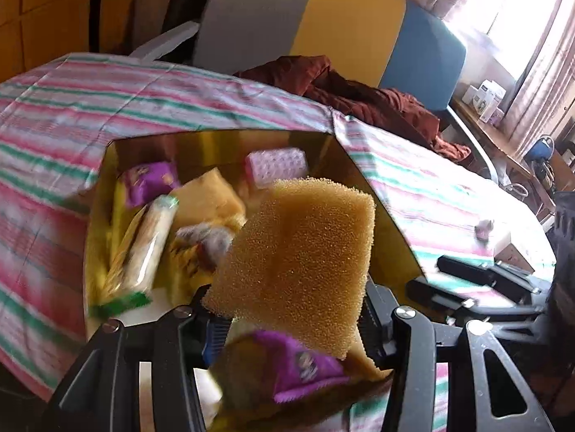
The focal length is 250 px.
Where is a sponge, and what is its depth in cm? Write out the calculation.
Position in the image: (293, 273)
Edge pixels: (237, 233), (365, 281)
Span in pixels = √((365 - 237)² + (281 - 233)²) = 137 px
Physical span ≈ 4.3 cm
Distance = focal length · physical span / span in pixels = 250 · 4.3 / 137 = 7.8 cm
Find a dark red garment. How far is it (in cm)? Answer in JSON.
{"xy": [393, 110], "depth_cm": 58.0}
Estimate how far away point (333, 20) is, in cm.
76.9
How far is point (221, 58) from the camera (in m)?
0.851
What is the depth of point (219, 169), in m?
0.290
